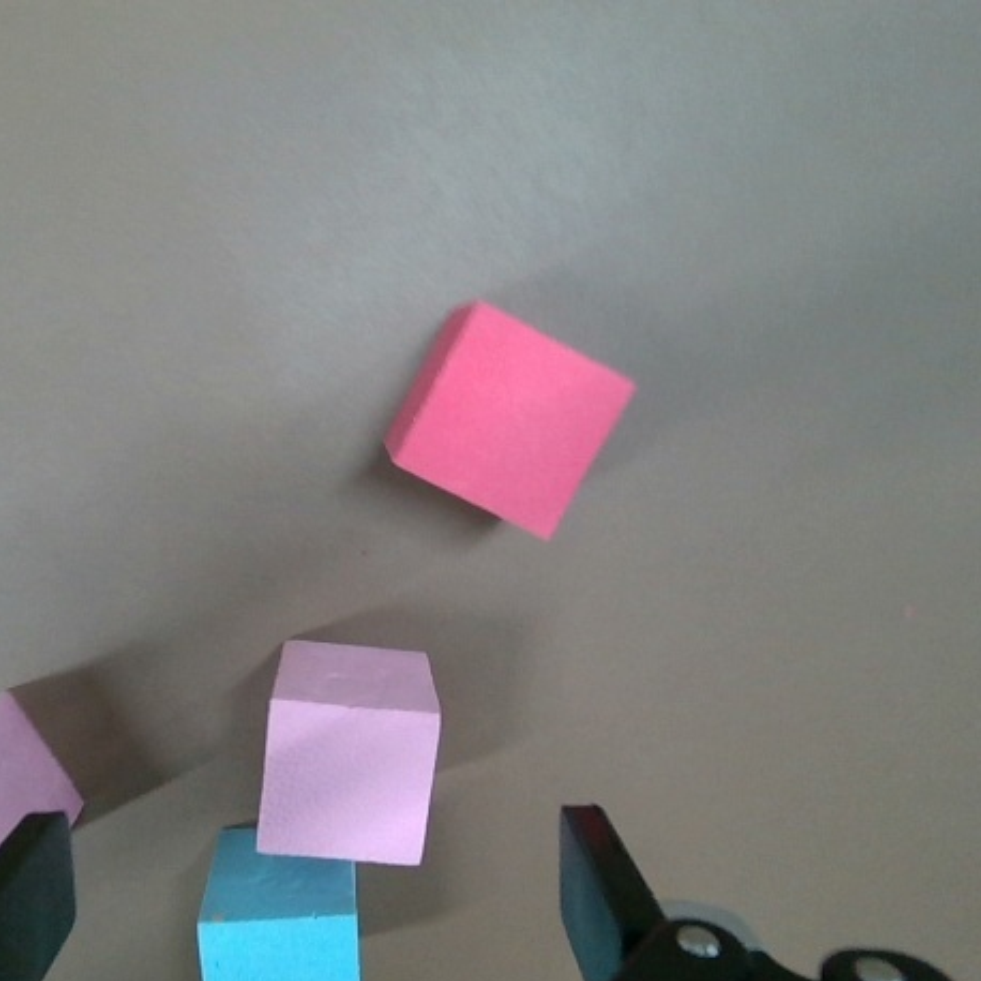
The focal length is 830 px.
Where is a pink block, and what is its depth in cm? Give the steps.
Position in the image: (350, 752)
Opposite edges: (341, 860), (361, 647)
Size in the image = √((361 - 341)² + (860 - 647)²) = 214 px
True size ≈ 8.1 cm
Distance = focal length × true size / size in the image = 830 × 8.1 / 214 = 31.4 cm
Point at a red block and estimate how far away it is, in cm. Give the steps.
Position in the image: (508, 418)
Opposite edges: (463, 501), (548, 337)
Size in the image = √((548 - 463)² + (501 - 337)²) = 185 px
True size ≈ 5.9 cm
Distance = focal length × true size / size in the image = 830 × 5.9 / 185 = 26.5 cm
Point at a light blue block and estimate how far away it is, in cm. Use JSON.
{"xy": [281, 943], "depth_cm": 30.3}
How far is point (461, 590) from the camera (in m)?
0.34
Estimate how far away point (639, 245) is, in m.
0.32
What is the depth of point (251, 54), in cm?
29.8
